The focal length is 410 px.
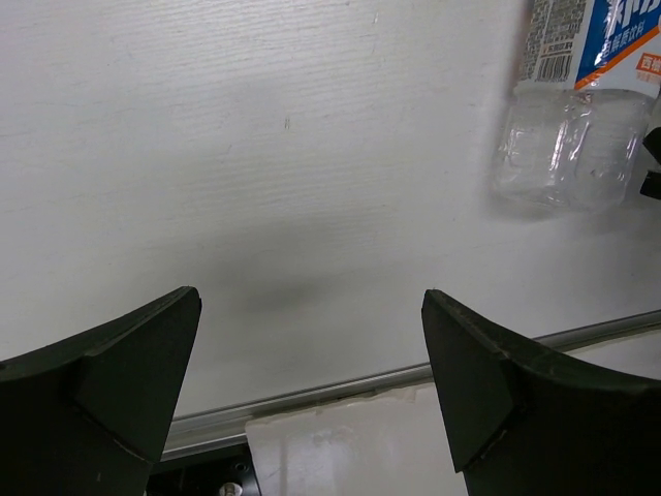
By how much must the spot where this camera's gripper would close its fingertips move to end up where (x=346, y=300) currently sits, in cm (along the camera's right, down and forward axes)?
(2.3, 1.9, 15.5)

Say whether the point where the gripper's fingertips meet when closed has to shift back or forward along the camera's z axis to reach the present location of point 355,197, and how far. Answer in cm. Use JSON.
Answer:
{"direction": "forward", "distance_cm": 13.0}

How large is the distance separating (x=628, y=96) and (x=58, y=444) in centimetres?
28.7

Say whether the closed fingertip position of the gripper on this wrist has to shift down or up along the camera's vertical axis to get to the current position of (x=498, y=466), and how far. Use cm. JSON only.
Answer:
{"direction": "down", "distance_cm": 2.9}

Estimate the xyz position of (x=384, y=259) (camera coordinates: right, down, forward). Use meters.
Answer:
(0.046, 0.006, 0.299)

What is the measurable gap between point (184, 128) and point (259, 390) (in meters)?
0.201

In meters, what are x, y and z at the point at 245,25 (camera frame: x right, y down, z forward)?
(-0.045, -0.132, 0.234)

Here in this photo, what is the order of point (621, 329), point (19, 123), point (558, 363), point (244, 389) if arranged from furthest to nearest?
point (621, 329) → point (244, 389) → point (19, 123) → point (558, 363)

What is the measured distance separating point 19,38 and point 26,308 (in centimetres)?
16.5

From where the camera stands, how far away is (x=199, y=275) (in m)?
0.280

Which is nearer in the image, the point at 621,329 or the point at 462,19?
the point at 462,19

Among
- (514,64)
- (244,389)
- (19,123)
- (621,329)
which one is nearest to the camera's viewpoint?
(19,123)

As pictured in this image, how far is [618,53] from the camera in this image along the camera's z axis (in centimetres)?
21.0

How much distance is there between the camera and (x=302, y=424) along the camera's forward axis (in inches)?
12.98

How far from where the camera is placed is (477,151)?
28.3cm

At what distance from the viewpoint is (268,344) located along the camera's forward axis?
0.307 m

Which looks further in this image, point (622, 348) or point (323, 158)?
point (622, 348)

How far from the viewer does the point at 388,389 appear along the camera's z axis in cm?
33.9

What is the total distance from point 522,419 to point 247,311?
0.237m

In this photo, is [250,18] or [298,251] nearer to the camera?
[250,18]

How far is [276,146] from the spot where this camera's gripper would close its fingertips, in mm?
141

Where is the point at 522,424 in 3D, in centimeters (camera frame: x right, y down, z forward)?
(3.8, 3.3, 7.6)

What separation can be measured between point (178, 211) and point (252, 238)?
0.168 ft

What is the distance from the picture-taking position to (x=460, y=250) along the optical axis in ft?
1.004

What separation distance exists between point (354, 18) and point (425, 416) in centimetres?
30.9

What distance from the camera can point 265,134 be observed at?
256 millimetres

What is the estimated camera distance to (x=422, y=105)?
26.6 cm
